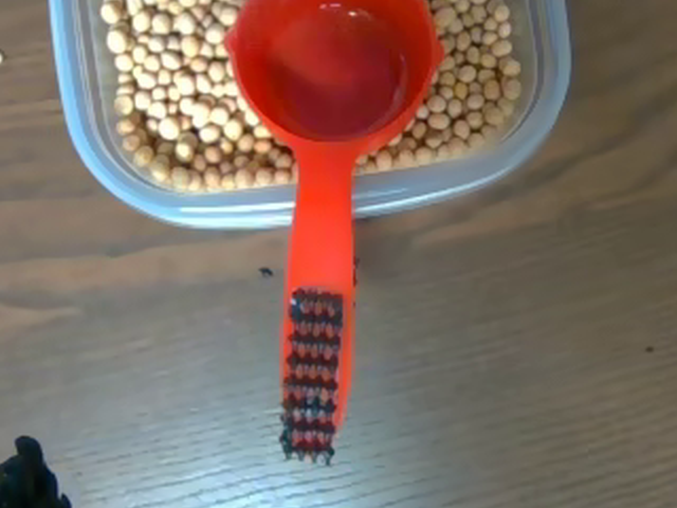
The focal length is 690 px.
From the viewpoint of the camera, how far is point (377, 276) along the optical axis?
287 millimetres

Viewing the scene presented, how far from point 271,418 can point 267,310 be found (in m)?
0.045

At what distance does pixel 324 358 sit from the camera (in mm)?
205

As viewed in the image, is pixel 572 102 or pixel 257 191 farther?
pixel 572 102

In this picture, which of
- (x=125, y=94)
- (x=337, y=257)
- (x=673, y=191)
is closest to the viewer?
(x=337, y=257)

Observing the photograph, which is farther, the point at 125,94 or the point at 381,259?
the point at 381,259

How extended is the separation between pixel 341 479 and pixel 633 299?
0.144 meters

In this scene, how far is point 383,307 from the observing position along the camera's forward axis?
0.287 m

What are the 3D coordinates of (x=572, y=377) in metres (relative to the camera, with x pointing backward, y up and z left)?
(-0.285, -0.052, -0.099)

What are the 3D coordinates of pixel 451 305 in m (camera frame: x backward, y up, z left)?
(-0.286, -0.022, -0.048)

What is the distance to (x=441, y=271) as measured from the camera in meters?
0.286

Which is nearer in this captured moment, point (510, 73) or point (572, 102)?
point (510, 73)

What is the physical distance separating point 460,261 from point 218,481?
0.444ft

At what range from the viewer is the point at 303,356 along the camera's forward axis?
20.5 centimetres

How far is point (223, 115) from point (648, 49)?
7.17 inches

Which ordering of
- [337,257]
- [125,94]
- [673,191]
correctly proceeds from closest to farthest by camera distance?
[337,257]
[125,94]
[673,191]

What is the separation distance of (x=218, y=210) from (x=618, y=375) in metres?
0.182

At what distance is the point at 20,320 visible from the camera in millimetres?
289

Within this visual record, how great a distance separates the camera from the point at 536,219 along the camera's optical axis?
285 mm

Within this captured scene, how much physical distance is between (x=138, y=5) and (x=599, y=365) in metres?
0.227

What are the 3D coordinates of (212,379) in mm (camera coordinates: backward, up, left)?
(-288, -52, 51)

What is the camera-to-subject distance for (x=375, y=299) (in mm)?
287

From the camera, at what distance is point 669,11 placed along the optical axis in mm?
283
